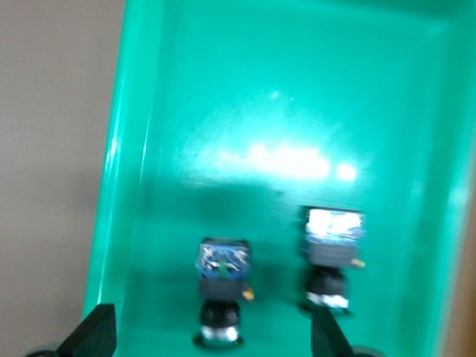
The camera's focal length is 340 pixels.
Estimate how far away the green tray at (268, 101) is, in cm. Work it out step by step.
True size ~ 26.0 cm
Edges: (101, 190), (469, 192)
Apparent size = sqrt((469 - 101)**2 + (192 - 190)**2) = 368 px
Distance from the camera = focal length * true size / apparent size = 340 * 26.0 / 368 = 24.0 cm
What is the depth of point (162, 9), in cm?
25.2
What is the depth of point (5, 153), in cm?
25.9
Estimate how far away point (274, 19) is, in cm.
25.3
